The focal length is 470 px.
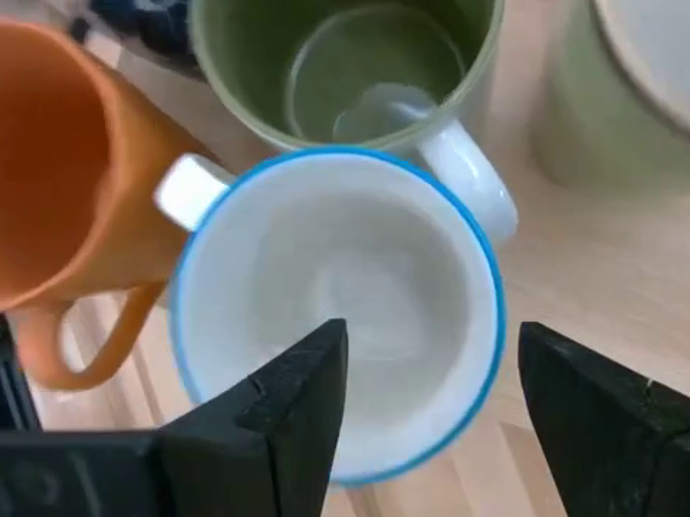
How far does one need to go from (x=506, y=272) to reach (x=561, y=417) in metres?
0.14

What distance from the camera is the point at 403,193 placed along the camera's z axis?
0.11m

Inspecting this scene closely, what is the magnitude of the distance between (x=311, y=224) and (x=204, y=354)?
0.143 feet

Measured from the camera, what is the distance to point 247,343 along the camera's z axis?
0.13 m

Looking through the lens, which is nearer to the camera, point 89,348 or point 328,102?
point 328,102

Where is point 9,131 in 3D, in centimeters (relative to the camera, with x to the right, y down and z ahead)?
(-11.2, -4.3, 16.7)

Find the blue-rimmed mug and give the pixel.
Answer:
[342, 300]

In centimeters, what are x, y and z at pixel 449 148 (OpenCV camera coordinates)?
(2.9, -3.0, 12.5)

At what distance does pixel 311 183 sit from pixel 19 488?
0.296 feet

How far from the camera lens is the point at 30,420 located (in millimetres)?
396

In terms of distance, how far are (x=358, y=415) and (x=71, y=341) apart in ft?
1.12

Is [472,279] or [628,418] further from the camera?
[472,279]

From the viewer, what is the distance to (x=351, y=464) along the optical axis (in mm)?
110

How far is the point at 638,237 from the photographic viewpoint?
19.7cm

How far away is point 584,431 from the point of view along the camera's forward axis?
0.07 meters

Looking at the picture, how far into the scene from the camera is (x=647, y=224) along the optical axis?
196mm

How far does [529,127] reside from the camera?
206 mm

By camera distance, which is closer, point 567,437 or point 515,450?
point 567,437
